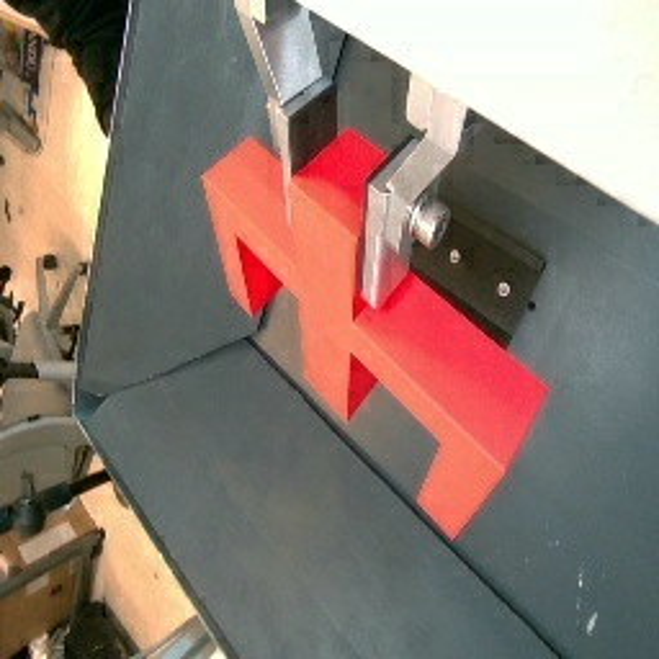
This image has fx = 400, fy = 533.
The distance from the camera to the counter @ (155, 387) is 526 mm.
Relative to the camera, the fixture @ (495, 266) sits at a depth of 371 mm.
The real-world distance between the counter @ (155, 387) and the fixture @ (495, 266) is approximately 422 mm.
Behind pixel (129, 88), at a greater camera distance, sits pixel (91, 142), by 1822 mm.
